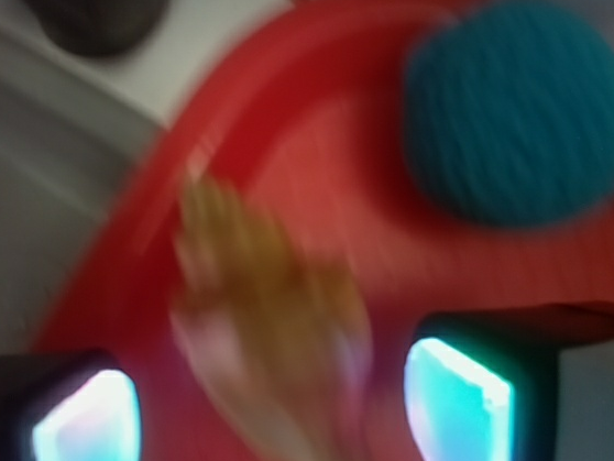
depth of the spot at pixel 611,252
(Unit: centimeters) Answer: 9.6 centimetres.
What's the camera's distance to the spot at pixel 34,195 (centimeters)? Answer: 7.9 centimetres.
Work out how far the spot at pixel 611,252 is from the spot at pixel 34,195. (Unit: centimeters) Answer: 14.8 centimetres.
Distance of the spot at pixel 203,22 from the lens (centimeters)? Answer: 8.8 centimetres.
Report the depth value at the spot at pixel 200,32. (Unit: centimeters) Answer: 8.8 centimetres.
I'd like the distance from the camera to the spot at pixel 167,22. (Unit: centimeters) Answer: 8.7 centimetres.
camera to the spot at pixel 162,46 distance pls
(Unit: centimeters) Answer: 8.6 centimetres.
